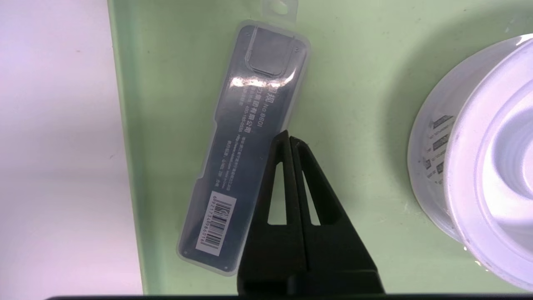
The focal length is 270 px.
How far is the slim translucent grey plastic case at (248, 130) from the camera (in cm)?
14.3
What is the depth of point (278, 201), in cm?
17.0
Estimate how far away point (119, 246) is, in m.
0.166
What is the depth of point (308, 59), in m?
0.132
